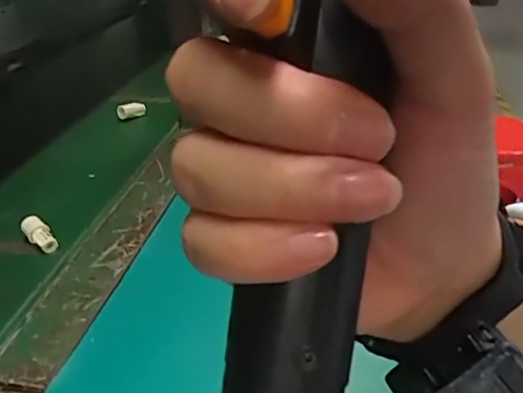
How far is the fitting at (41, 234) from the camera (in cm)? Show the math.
Edges: (22, 219), (56, 249)
Real size ≈ 4.1 cm
Apparent size = √((56 - 22)² + (249 - 219)²) = 45 px
Focal length ≈ 560 px
Depth = focal length × real size / apparent size = 560 × 4.1 / 45 = 51.0 cm
